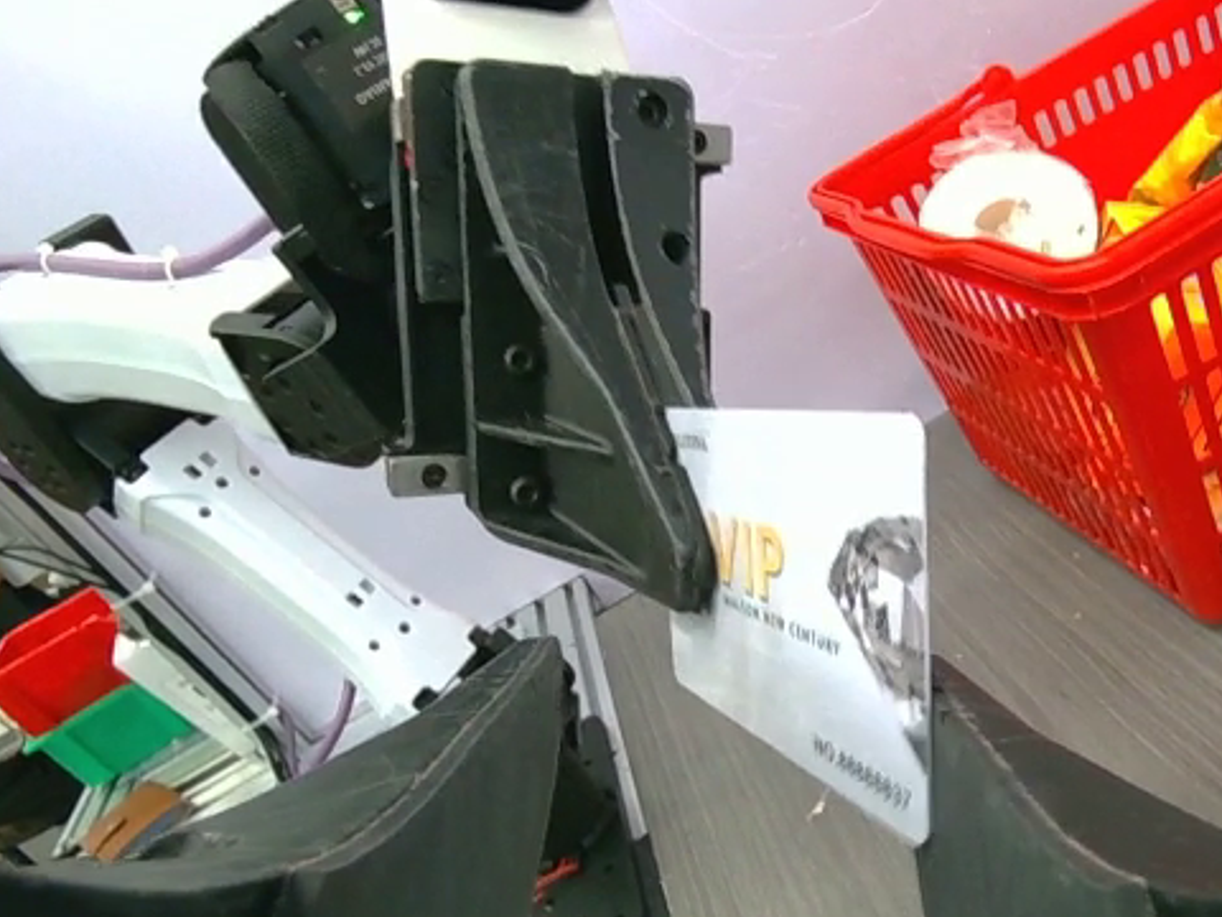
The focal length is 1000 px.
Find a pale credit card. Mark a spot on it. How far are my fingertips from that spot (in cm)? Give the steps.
Where the fingertips would meet: pixel (726, 667), depth ≈ 14.9 cm
Pale credit card: pixel (805, 648), depth ≈ 14.8 cm
Ahead = object depth - fingertip depth = 14.8 - 14.9 = -0.1 cm
Right of the fingertips ≈ 1.2 cm
Down from the fingertips ≈ -0.3 cm
Total distance = √(ahead² + right² + down²) = √((-0.1)² + 1.2² + (-0.3)²) = 1.2 cm
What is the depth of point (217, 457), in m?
0.51
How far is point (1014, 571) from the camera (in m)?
0.63
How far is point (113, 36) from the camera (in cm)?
63.0
